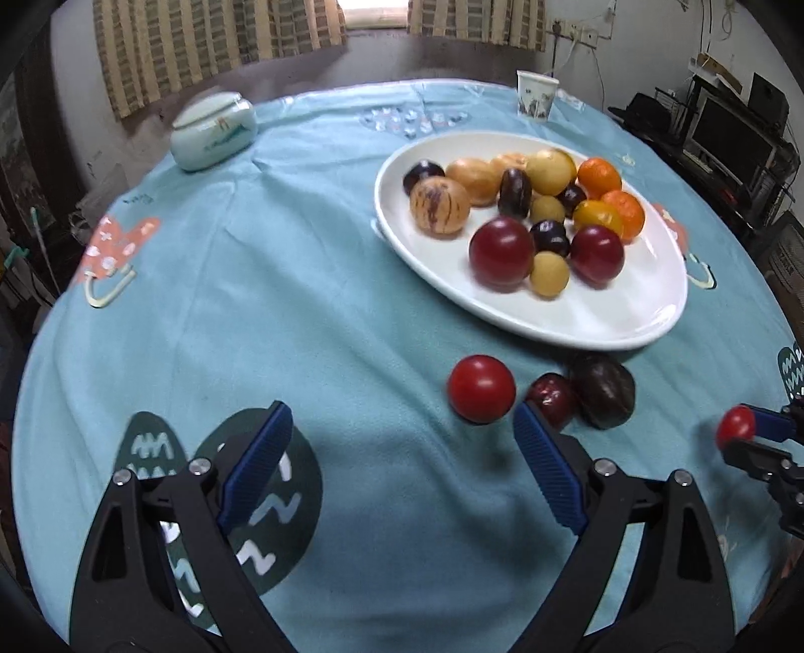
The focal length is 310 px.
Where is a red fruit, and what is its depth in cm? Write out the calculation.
Location: (481, 389)
Edges: (463, 417), (500, 361)
Span in pixels = sqrt((500 - 463)^2 + (417 - 361)^2) = 67 px
Physical span ≈ 3.0 cm
Depth = focal length * physical span / span in pixels = 310 * 3.0 / 67 = 13.9 cm
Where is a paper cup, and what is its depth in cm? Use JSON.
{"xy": [537, 89], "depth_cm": 35.0}
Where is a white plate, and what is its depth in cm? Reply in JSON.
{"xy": [643, 302], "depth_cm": 17.4}
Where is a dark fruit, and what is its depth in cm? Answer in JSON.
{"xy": [604, 386], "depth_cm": 11.8}
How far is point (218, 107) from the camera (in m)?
0.281
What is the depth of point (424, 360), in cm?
16.2
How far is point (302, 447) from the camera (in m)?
0.136
